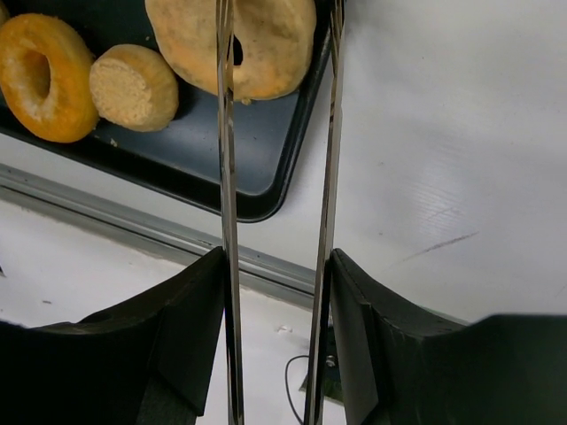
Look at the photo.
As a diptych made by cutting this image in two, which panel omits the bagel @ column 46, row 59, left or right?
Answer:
Right
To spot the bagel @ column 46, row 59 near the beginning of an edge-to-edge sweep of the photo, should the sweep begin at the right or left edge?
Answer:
Left
